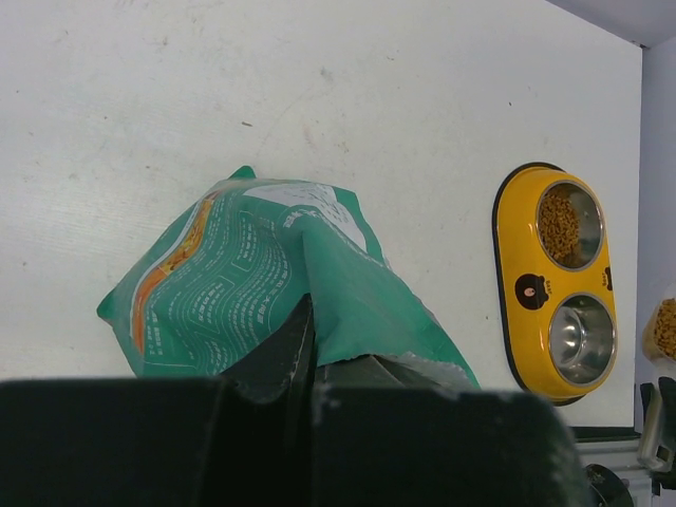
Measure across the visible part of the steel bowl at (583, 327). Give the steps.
Real span ≈ 13.6 cm
Opposite edges: (582, 294), (582, 386)
Span in the image = 386 − 294 = 92 px
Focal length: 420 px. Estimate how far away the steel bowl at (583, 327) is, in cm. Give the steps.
Distance = focal length × real span / span in the image = 420 × 13.6 / 92 = 62.1 cm
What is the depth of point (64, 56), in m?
0.428
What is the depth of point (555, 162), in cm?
67.6
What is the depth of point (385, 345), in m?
0.109
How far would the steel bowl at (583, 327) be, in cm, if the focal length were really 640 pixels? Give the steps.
Distance = focal length × real span / span in the image = 640 × 13.6 / 92 = 94.6 cm
